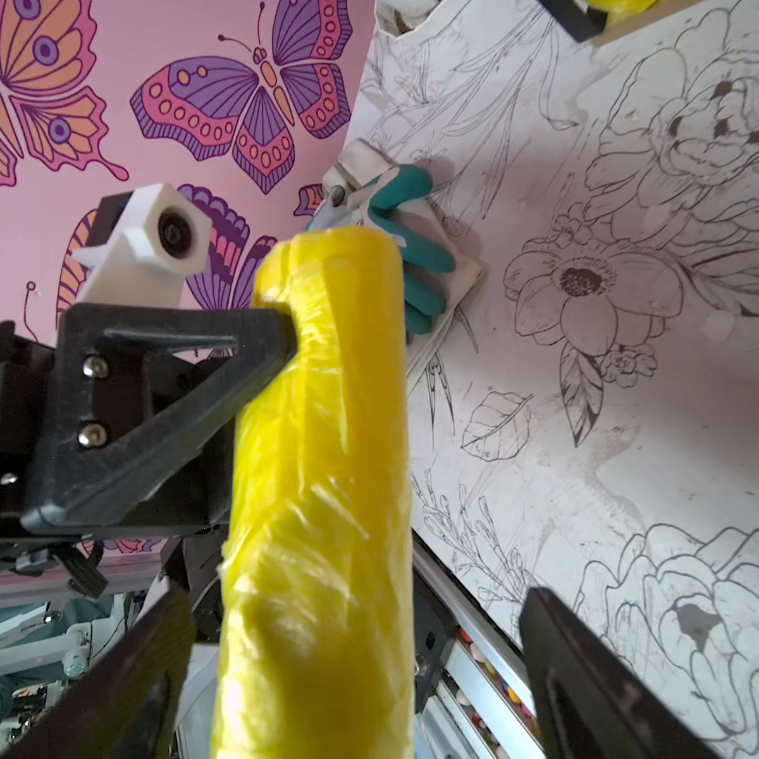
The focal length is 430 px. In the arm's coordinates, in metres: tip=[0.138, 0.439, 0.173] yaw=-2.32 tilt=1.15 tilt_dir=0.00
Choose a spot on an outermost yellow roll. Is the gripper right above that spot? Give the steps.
Outermost yellow roll: pixel (316, 567)
Where the gripper would land: (678, 561)
Error right in the image ≈ -0.010 m
Error up in the image ≈ 0.008 m
Image right, in the arm's axes = (cos(yaw), sin(yaw)) = (cos(-2.32), sin(-2.32)) = (-0.681, -0.732)
Image up, in the arm's axes = (-sin(yaw), cos(yaw)) = (0.732, -0.681)
Move = error right × image right + error up × image up = -0.010 × (-0.681, -0.732) + 0.008 × (0.732, -0.681) = (0.013, 0.002) m
Target = tip + move = (0.138, 0.439) + (0.013, 0.002) = (0.151, 0.441) m
Length of the move = √(0.013² + 0.002²) = 0.013 m
Lined up (within 0.02 m)? 0.013 < 0.02, so yes
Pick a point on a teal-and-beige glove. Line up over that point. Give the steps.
Teal-and-beige glove: pixel (405, 183)
Where the gripper would land: (678, 561)
Error right in the image ≈ -0.126 m
Error up in the image ≈ 0.240 m
Image right, in the arm's axes = (cos(yaw), sin(yaw)) = (cos(-2.32), sin(-2.32)) = (-0.681, -0.732)
Image up, in the arm's axes = (-sin(yaw), cos(yaw)) = (0.732, -0.681)
Move = error right × image right + error up × image up = -0.126 × (-0.681, -0.732) + 0.240 × (0.732, -0.681) = (0.261, -0.071) m
Target = tip + move = (0.138, 0.439) + (0.261, -0.071) = (0.399, 0.368) m
Length of the move = √(0.261² + (-0.071)²) = 0.270 m
Lined up before the move (within 0.02 m)? 0.270 ≥ 0.02, so no
